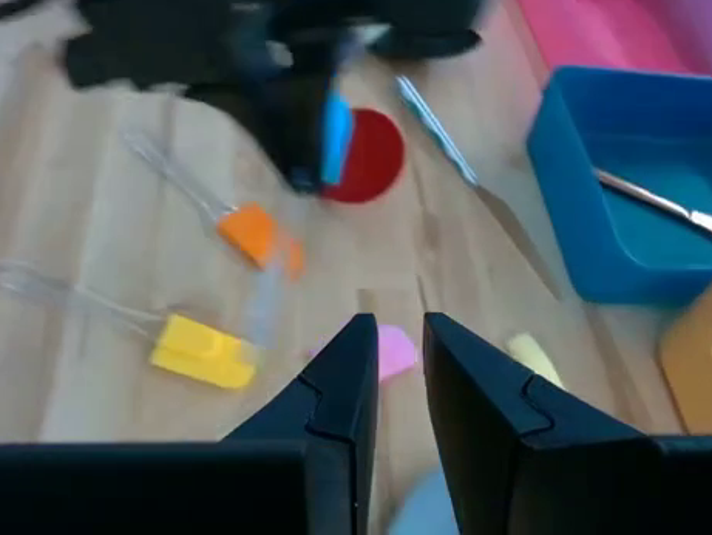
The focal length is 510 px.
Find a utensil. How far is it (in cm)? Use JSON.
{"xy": [496, 204], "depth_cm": 39.8}
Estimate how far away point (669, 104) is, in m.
0.436
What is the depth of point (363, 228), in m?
0.366
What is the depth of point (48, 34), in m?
0.414
